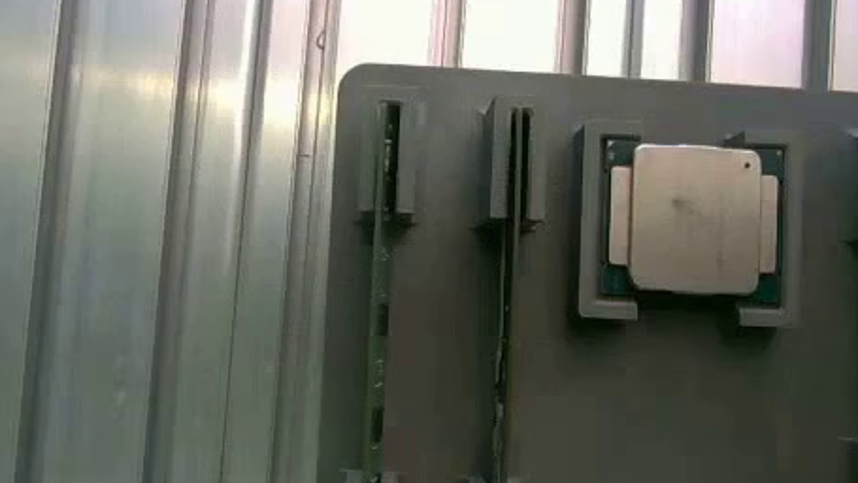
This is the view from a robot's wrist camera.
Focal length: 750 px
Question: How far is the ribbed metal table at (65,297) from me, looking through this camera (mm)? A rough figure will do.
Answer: 229

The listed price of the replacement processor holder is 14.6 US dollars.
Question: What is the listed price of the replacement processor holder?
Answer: The listed price is 14.6 US dollars.

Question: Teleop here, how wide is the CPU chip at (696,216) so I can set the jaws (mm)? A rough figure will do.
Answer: 50

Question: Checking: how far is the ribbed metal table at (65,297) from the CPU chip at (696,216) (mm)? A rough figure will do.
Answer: 191

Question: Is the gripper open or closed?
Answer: The gripper is not visible in the photo, so its state cannot be determined.

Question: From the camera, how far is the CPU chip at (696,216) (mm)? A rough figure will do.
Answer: 213

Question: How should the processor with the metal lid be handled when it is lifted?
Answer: Gently, by its edges

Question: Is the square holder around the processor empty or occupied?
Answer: Occupied

